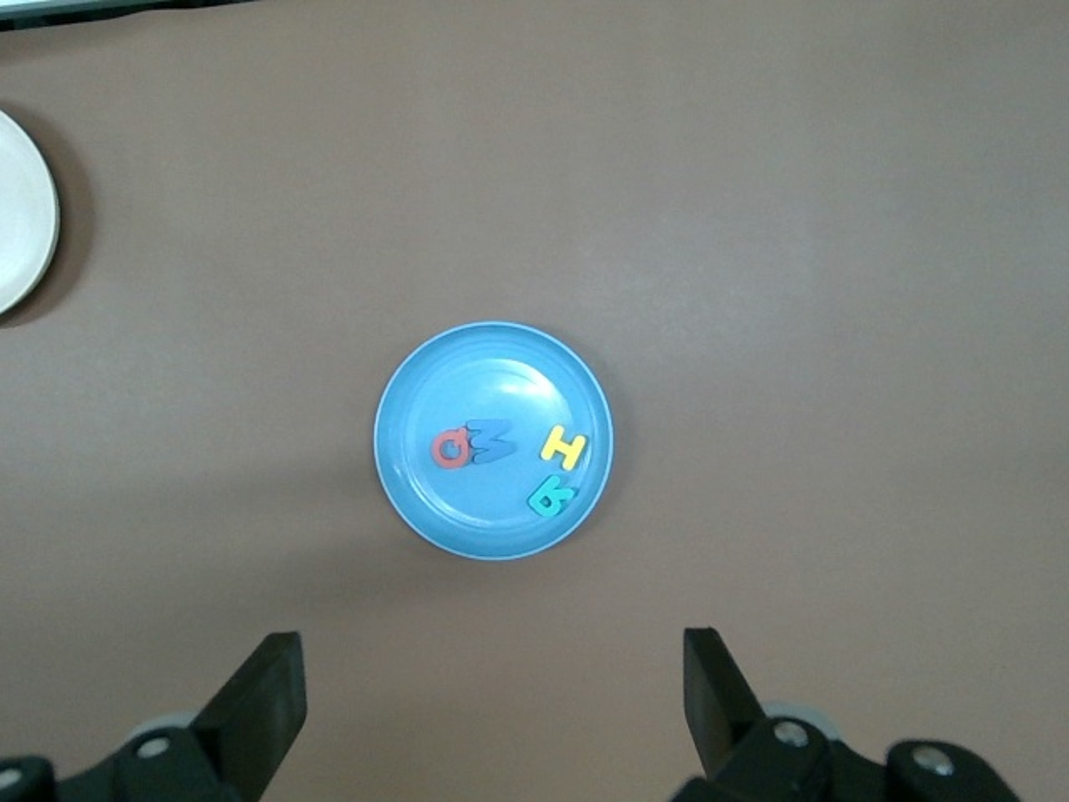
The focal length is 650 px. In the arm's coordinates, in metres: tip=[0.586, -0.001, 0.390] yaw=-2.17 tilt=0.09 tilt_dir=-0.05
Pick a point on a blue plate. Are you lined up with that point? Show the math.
Blue plate: pixel (491, 421)
Going straight down, the gripper lands at: (543, 456)
Error right in the picture ≈ -0.042 m
Error up in the picture ≈ 0.030 m
Picture right, in the arm's axes = (cos(yaw), sin(yaw)) = (cos(-2.17), sin(-2.17)) = (-0.564, -0.826)
Picture up, in the arm's axes = (-sin(yaw), cos(yaw)) = (0.826, -0.564)
Move = error right × picture right + error up × picture up = -0.042 × (-0.564, -0.826) + 0.030 × (0.826, -0.564) = (0.048, 0.018) m
Goal = tip + move = (0.586, -0.001) + (0.048, 0.018) = (0.634, 0.017) m
Distance to move = √(0.048² + 0.018²) = 0.051 m
Lined up (within 0.02 m)? 0.051 ≥ 0.02, so no
